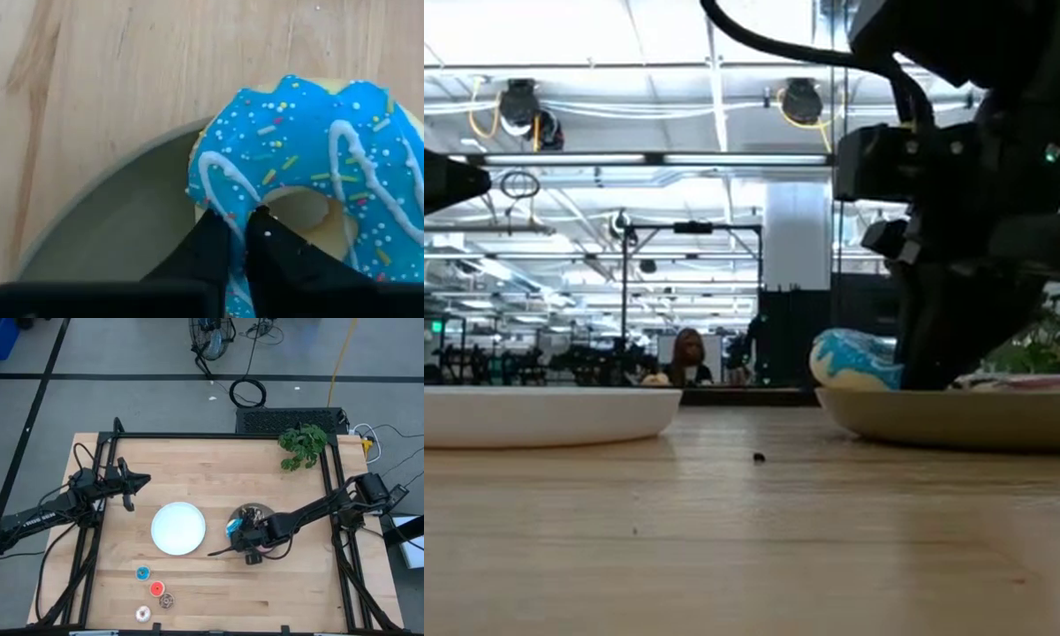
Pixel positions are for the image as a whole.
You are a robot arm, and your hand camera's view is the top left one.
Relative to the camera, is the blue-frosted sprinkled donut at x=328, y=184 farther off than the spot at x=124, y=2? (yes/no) no
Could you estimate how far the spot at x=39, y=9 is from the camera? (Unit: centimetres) about 11.3 cm
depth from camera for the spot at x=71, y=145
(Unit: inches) about 4.5 in
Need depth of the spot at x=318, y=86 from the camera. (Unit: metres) about 0.086 m
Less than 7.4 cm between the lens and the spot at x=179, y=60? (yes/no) no
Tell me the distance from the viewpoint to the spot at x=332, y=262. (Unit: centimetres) about 6.6 cm
